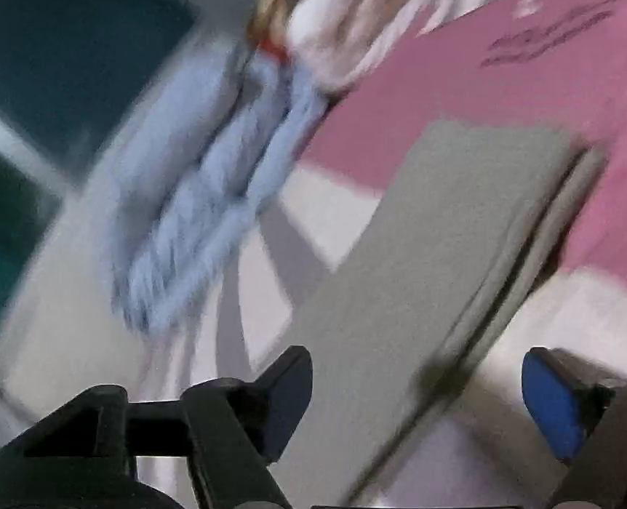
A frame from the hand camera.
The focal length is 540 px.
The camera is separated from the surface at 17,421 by 1.66 m.
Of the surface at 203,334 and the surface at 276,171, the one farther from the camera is the surface at 276,171.
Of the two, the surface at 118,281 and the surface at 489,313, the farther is the surface at 118,281.
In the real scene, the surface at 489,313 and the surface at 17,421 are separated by 1.94 m, point to point.
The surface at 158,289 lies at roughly 0.90 m from the camera.
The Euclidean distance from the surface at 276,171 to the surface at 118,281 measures 0.33 m.
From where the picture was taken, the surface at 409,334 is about 0.22 m away.
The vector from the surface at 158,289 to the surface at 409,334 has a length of 0.74 m.
